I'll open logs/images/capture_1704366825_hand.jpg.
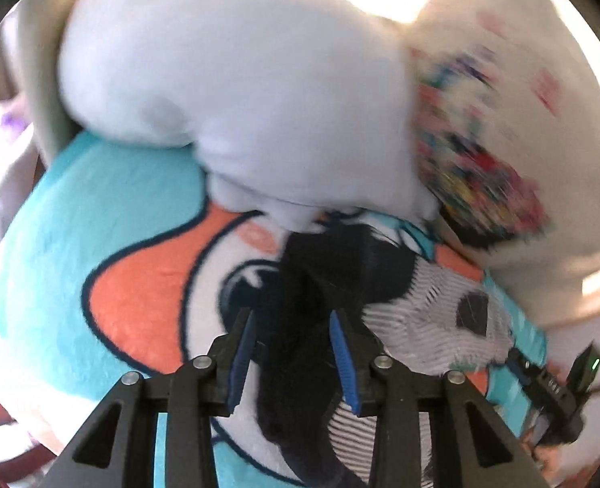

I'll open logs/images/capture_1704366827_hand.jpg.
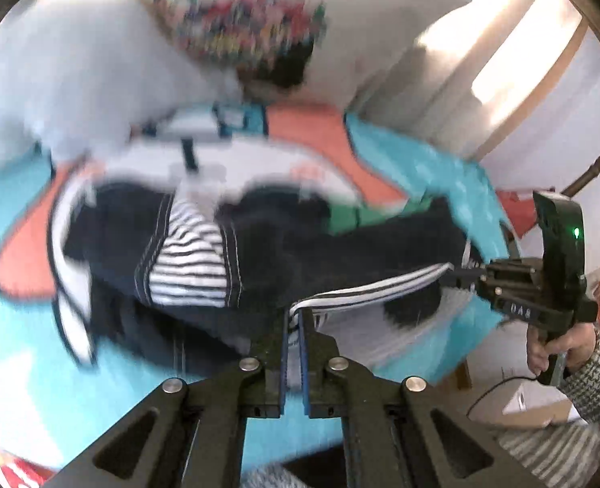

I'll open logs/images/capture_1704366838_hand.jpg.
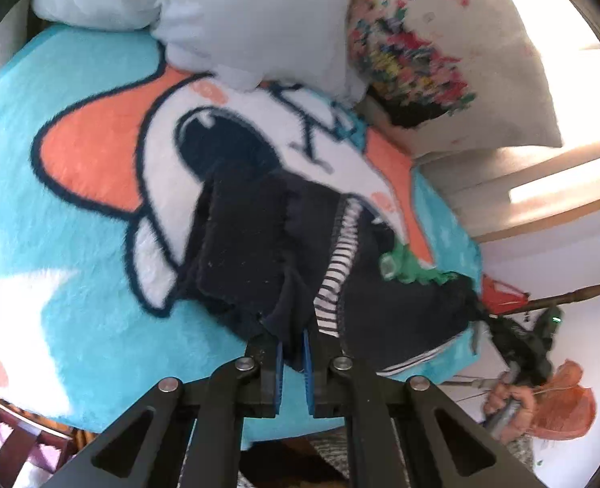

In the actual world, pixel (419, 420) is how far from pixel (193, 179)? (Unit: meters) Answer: 0.181 meters
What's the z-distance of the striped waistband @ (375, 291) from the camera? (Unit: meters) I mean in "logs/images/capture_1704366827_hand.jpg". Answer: 0.143 meters
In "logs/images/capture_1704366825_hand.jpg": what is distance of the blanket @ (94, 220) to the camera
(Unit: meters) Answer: 0.151 meters
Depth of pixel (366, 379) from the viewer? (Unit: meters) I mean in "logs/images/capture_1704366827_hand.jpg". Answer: 0.067 meters
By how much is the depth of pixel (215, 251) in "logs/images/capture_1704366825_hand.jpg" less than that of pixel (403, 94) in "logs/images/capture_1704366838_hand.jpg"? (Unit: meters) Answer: 0.049 meters
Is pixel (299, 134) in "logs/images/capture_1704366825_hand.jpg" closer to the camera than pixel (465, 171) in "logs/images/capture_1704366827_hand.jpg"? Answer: yes
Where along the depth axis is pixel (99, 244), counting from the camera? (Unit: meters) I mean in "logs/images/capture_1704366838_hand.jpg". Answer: 0.110 meters
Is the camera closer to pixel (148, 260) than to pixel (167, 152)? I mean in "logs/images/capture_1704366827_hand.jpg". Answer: yes
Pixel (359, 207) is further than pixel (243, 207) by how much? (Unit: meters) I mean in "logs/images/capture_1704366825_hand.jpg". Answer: 0.040 meters
